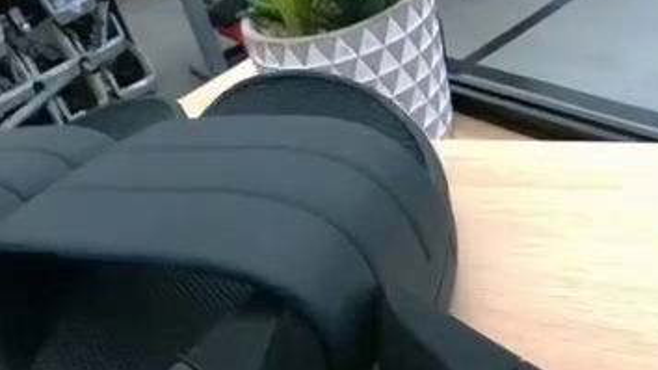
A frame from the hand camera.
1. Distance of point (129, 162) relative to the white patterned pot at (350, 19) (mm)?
Around 273 millimetres.
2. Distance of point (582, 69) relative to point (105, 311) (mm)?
Around 2152 millimetres.
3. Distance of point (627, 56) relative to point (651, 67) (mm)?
Around 102 millimetres.
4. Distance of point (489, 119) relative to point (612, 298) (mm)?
Around 335 millimetres.
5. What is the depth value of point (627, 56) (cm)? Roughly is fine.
Around 205 centimetres.
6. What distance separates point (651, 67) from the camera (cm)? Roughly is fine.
Around 197 centimetres.
